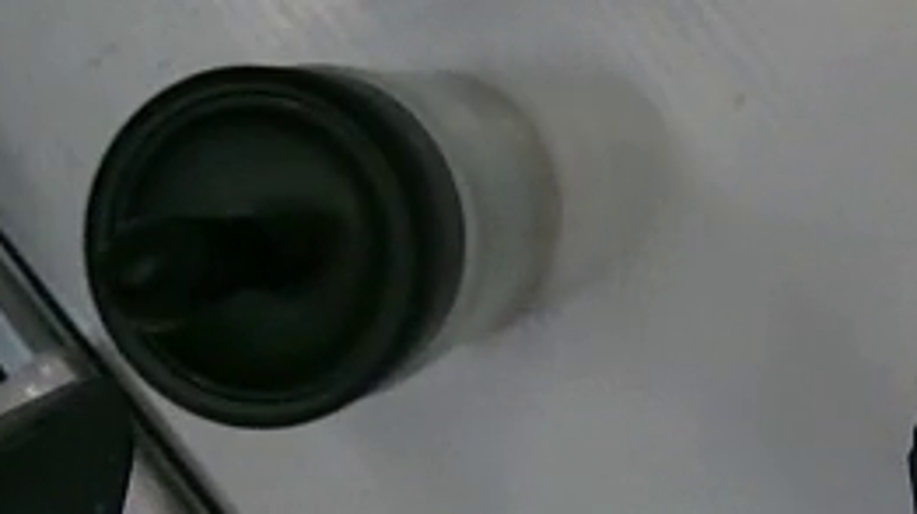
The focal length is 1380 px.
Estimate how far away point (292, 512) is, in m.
0.345
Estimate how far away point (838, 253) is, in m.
0.312
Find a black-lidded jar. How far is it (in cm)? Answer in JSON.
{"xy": [306, 232], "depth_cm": 21.8}
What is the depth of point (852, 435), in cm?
31.5
